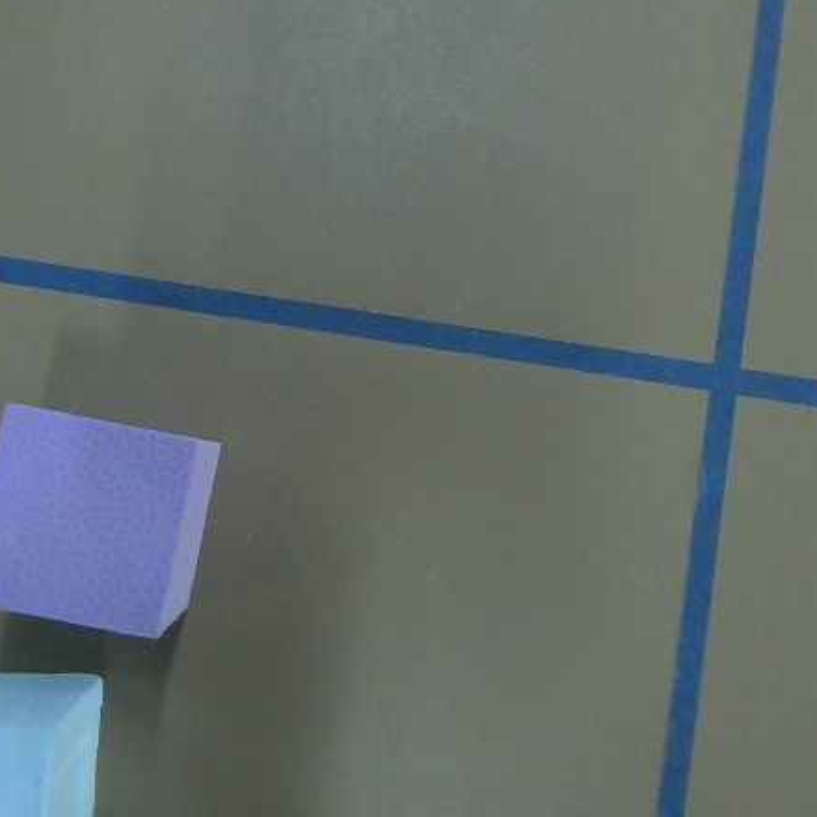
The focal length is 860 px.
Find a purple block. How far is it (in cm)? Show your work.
Location: (90, 529)
Endpoints: (70, 623), (110, 424)
Apparent span = √((110 - 70)² + (623 - 424)²) = 203 px
Real span ≈ 6.0 cm
Distance from the camera = focal length · real span / apparent span = 860 · 6.0 / 203 = 25.4 cm
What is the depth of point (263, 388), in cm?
32.4
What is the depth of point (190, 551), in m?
0.29
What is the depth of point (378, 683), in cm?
31.4
